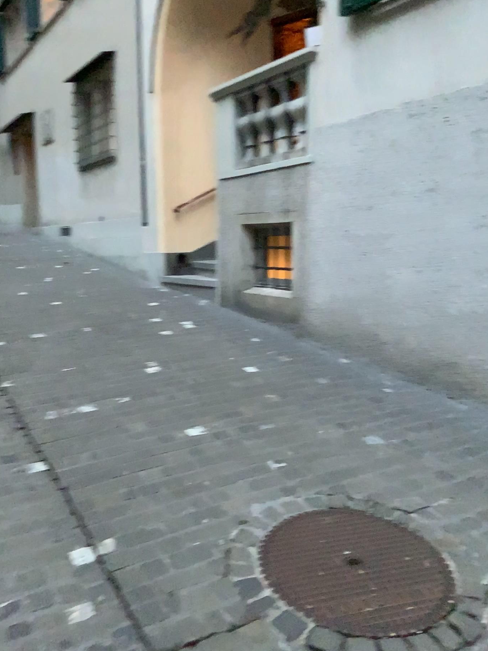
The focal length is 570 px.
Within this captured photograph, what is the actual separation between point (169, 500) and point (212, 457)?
0.45m

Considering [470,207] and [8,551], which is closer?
[8,551]

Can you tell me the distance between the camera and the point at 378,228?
14.4 ft

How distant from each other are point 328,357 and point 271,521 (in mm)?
2363

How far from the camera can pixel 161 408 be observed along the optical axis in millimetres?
3545

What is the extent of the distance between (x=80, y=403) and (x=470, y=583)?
7.90 ft

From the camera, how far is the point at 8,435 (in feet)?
10.2

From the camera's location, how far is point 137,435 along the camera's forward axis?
3179 mm

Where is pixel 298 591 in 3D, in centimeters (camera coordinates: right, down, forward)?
(19, 93, 201)

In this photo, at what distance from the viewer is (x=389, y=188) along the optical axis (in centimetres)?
428

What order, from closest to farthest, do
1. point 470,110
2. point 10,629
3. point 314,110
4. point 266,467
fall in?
point 10,629
point 266,467
point 470,110
point 314,110

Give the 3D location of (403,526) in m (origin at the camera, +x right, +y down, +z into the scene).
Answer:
(0.67, 0.85, 2.42)

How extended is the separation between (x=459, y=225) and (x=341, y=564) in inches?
98.3

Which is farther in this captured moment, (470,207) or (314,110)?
(314,110)

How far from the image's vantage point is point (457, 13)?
12.2ft

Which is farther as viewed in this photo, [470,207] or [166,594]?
[470,207]

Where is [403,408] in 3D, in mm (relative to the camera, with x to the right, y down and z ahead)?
(1021, 534, 3686)

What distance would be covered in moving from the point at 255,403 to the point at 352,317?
145 centimetres

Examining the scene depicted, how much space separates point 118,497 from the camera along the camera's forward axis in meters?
2.56

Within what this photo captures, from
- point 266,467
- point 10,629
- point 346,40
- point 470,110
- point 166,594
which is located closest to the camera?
point 10,629

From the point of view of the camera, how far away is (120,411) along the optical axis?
3484 mm

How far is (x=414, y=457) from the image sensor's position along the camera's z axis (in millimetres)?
3035

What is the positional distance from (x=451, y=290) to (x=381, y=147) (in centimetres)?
124
